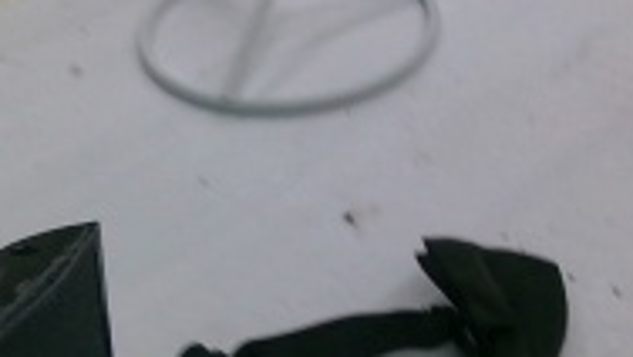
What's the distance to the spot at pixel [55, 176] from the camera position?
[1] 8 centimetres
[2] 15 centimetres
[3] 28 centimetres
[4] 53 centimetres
3

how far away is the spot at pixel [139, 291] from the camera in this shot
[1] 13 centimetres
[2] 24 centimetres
2

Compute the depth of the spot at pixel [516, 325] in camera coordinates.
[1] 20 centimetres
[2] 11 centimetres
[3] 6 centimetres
1

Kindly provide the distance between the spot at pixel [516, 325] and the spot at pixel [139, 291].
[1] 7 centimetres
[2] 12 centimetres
2

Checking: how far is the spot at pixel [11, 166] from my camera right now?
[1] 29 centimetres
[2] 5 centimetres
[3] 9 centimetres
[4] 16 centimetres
1

